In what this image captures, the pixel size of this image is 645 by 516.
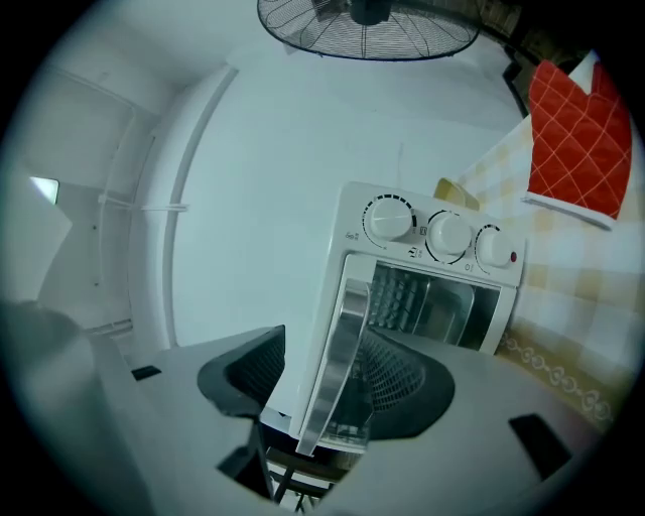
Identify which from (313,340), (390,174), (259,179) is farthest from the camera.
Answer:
(259,179)

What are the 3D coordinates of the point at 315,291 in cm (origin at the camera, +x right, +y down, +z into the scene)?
(-2.6, 14.0, 55.9)

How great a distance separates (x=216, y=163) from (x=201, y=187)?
0.163 meters

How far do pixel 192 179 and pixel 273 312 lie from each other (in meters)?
0.929

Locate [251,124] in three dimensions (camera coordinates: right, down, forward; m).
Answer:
(-0.381, -0.693, 0.622)

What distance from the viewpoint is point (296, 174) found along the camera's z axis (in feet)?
1.866

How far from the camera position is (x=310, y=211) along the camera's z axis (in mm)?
558

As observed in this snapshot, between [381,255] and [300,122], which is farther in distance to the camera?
[300,122]

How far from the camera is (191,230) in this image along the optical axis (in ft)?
2.318

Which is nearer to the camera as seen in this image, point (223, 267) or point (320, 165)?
point (320, 165)

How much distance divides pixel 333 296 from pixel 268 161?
26.94 inches

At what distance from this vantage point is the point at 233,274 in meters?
0.640

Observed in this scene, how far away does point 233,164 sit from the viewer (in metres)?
0.642

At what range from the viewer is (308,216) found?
56.1 centimetres

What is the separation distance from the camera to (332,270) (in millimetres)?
153

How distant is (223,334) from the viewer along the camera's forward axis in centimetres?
66.5

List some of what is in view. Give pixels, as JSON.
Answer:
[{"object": "toaster oven door", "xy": [423, 303]}]

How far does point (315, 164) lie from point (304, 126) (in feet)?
0.722
